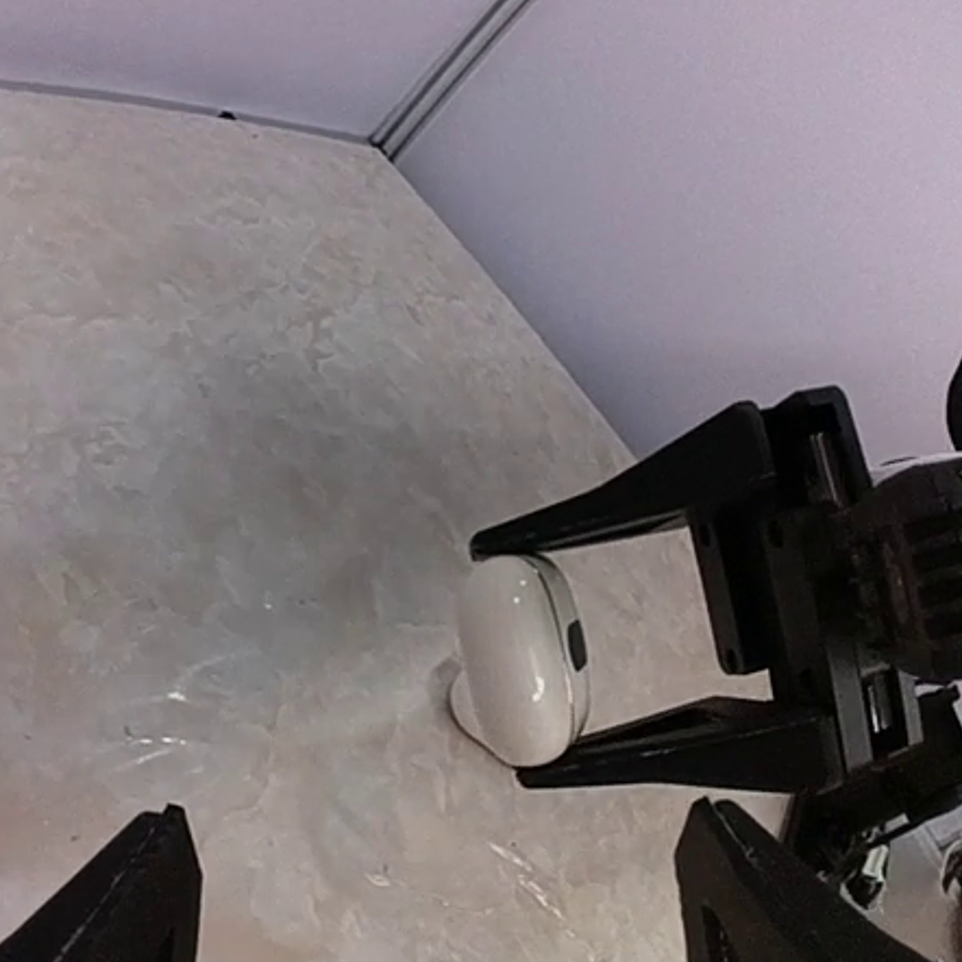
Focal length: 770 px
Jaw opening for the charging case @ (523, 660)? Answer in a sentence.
The span of the charging case @ (523, 660) from edge to edge is 3 cm.
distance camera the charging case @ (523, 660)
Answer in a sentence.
In camera coordinates, the charging case @ (523, 660) has a depth of 18 cm.
